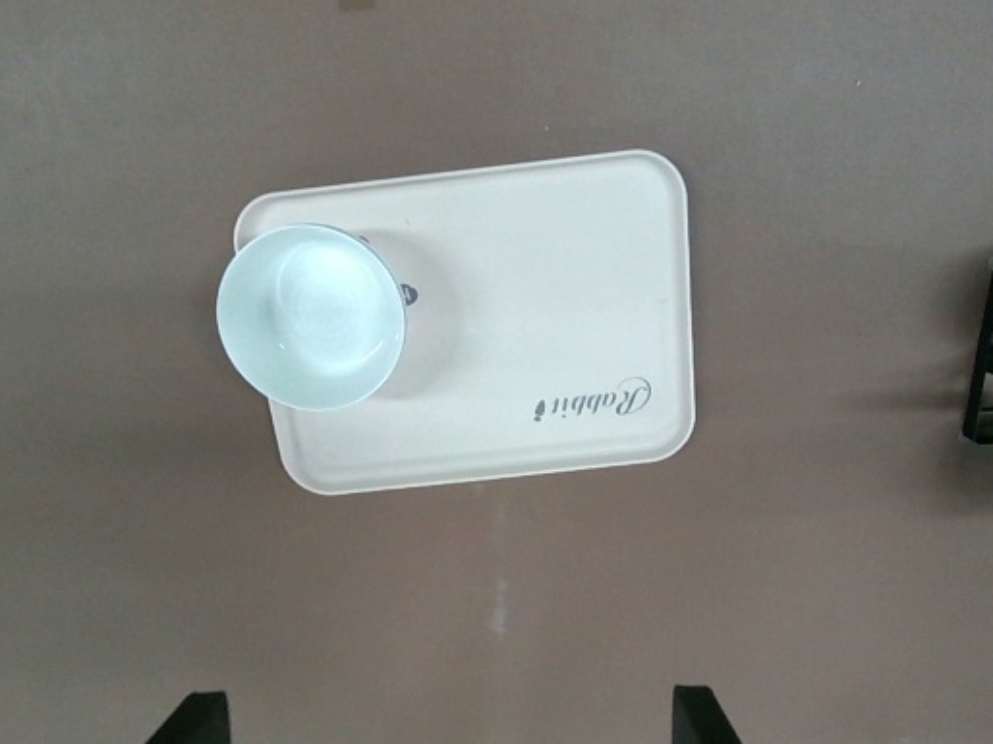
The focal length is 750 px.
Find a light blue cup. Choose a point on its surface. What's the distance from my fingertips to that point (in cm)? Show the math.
Where the fingertips would meet: at (455, 703), depth ~ 16.4 cm
Light blue cup: at (310, 300), depth ~ 51.2 cm
Forward = object depth - fingertip depth = 51.2 - 16.4 = 34.8 cm
Right of the fingertips ~ -12.1 cm
Down from the fingertips ~ -14.4 cm
Total distance = sqrt(forward**2 + right**2 + down**2) = sqrt(34.8**2 + (-12.1)**2 + (-14.4)**2) = 39.6 cm
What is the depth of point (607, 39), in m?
0.475
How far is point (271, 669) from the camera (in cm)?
63.1
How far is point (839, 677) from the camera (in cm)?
63.0
